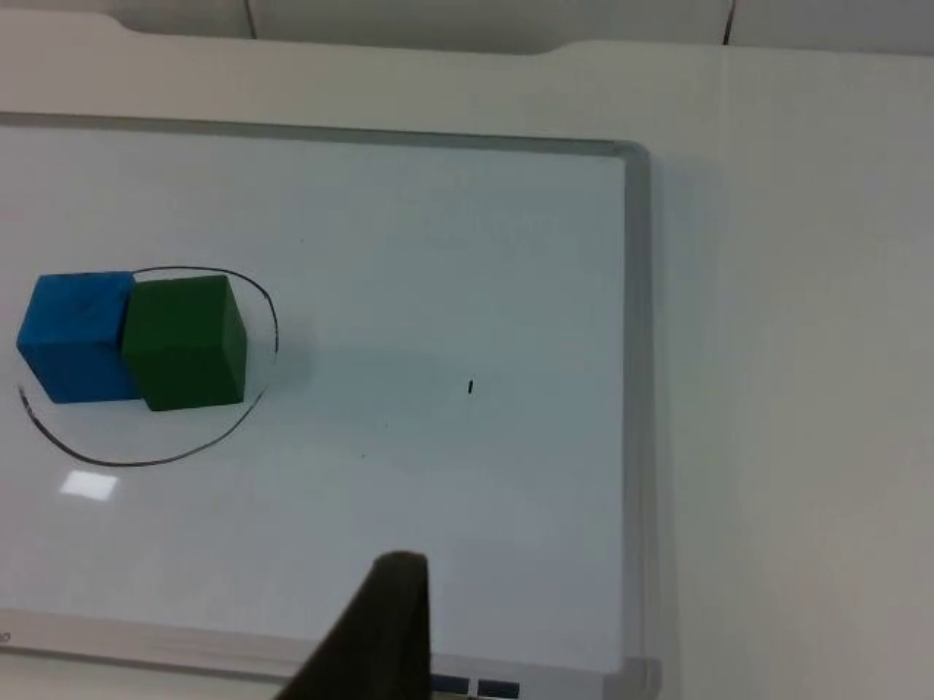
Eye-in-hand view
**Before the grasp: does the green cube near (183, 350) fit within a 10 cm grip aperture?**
Yes.

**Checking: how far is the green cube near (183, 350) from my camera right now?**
Approximately 43.8 cm.

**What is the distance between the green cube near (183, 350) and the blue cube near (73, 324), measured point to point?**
Approximately 5.9 cm.

